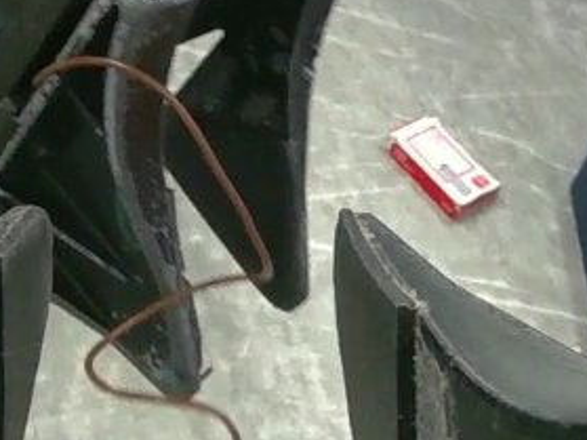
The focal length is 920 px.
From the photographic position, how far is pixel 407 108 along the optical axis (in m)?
0.67

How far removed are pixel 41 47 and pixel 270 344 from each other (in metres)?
0.34

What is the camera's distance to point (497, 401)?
2.78 inches

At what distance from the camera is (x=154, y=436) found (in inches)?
19.12

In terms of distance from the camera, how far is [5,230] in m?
0.13

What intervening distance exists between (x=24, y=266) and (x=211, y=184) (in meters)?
0.17

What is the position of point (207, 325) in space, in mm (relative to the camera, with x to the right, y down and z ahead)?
(-51, 59, 531)

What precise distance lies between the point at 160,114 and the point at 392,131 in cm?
41.8

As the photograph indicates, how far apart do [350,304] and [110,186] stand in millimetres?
109

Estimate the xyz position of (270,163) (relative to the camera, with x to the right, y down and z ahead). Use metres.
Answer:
(-0.008, -0.018, 0.281)

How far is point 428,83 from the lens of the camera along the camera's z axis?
68.6 centimetres

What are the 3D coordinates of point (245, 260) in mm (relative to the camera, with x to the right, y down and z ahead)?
(-17, 12, 301)

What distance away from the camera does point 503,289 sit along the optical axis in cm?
57.8

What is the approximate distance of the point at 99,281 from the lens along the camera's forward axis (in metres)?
0.24

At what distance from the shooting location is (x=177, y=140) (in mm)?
294

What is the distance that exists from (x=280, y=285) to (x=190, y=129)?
58 millimetres

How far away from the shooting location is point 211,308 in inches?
21.16

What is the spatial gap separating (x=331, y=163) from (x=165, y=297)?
1.300 ft
